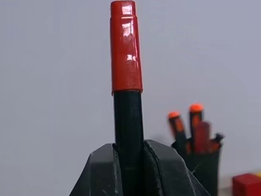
### How much distance lies between pixel (105, 173) and the black marker at (126, 48), point to point? Round it. Write numbers in words.
two inches

### I want to know how far pixel (130, 127) is from the camera. Round it. Write numbers in words.
four inches

### If I'm looking through this camera, how far away is the black marker at (126, 48)? Round it. Write numbers in words.
four inches

### In this picture, how far from the camera is pixel (105, 173)? Round it. Write numbers in words.
three inches

### i need the depth for pixel (246, 184)
Round it. Write numbers in words.
twenty-one inches

### distance camera pixel (115, 75)
Round it. Write numbers in words.
four inches

